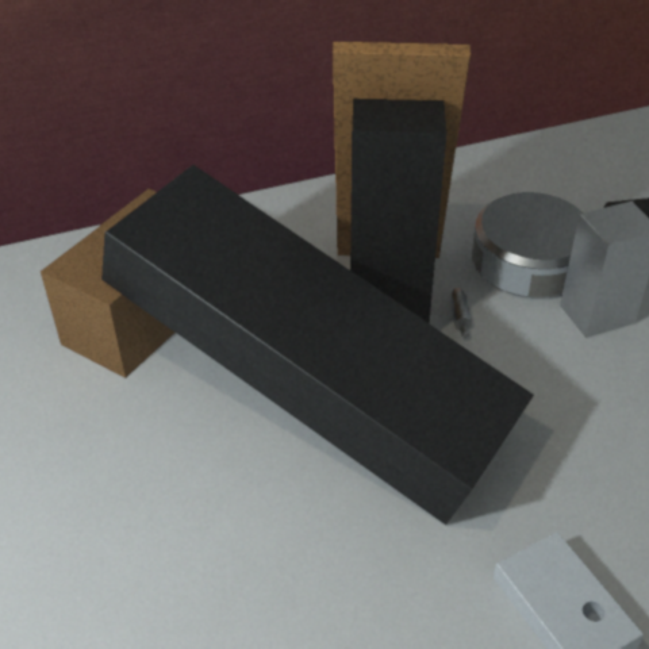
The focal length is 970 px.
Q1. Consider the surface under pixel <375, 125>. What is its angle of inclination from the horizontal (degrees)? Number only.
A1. 2

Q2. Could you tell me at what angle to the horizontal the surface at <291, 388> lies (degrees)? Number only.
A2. 90

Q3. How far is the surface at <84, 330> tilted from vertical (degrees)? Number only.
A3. 0

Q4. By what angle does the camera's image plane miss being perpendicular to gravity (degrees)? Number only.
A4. 46

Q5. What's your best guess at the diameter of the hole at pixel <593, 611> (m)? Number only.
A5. 0.012

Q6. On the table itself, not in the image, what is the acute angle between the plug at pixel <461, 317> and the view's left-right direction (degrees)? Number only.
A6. 88

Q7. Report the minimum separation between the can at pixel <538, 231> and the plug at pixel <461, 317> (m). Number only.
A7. 0.023

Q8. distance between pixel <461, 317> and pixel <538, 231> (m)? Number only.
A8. 0.088

